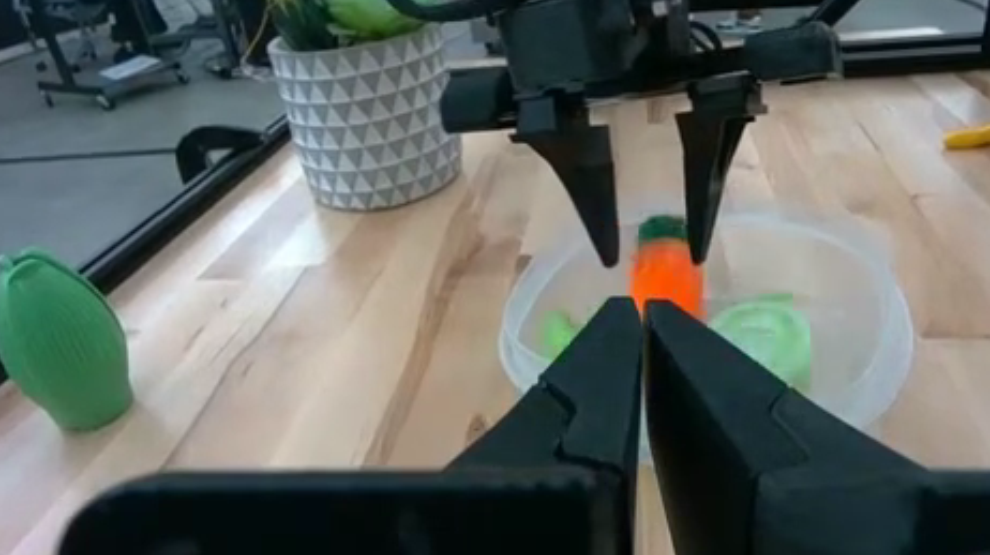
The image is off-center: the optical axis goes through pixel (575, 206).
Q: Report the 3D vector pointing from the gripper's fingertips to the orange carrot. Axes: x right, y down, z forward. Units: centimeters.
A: 3.4, 1.6, 22.7
